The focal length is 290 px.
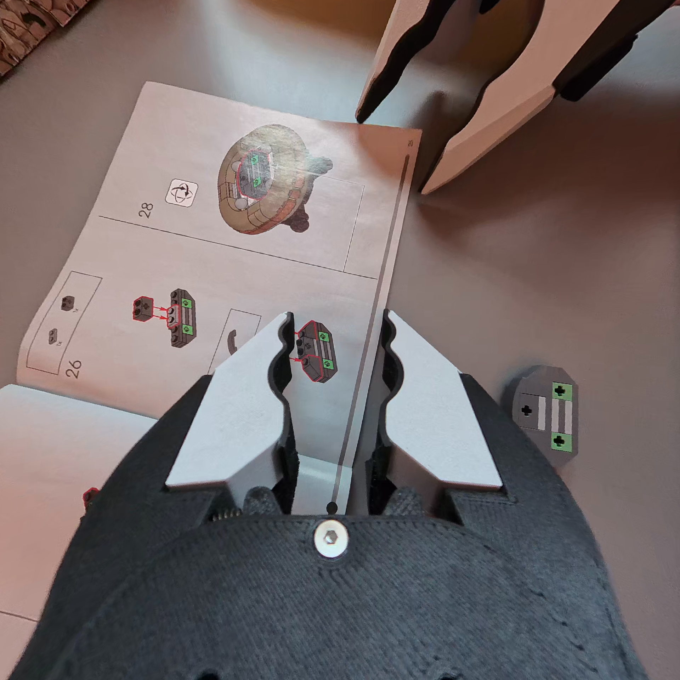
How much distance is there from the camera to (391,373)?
0.343 feet

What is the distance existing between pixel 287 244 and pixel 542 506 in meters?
0.155

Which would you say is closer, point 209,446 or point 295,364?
point 209,446

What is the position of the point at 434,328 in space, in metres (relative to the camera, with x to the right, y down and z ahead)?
(0.052, -0.007, 0.157)

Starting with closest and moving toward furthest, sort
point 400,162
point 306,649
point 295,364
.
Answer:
point 306,649 < point 295,364 < point 400,162

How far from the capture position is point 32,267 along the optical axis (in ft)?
0.515

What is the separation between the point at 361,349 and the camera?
0.154 m

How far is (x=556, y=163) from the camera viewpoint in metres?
0.177

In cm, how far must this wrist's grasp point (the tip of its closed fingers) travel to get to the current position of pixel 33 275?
16.9

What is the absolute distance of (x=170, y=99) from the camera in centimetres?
17.8

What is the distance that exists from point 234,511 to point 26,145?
0.814 feet

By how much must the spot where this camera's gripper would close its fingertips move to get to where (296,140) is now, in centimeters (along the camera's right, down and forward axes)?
(-2.6, -10.9, 2.3)

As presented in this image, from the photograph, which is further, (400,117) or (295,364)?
(400,117)

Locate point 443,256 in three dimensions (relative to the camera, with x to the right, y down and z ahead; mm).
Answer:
(60, -48, 164)

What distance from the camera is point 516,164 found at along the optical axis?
0.176 metres

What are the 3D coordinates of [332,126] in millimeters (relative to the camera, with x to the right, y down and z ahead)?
(-5, -133, 178)

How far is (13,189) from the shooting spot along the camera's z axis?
0.165 metres

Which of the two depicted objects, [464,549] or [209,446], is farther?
[209,446]

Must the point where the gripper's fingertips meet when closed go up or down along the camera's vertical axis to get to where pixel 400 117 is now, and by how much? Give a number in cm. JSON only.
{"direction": "up", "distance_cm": 12.6}

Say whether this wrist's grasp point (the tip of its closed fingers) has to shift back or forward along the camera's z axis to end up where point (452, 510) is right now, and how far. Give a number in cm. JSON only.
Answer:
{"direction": "back", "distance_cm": 9.4}

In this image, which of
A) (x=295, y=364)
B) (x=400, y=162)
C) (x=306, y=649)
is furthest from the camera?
(x=400, y=162)

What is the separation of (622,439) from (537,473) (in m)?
0.135

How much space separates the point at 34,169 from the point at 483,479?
0.885 feet

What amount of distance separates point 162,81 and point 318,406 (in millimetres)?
225

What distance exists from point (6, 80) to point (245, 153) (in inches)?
6.20

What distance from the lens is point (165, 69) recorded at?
0.182m

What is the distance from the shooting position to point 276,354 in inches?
4.01
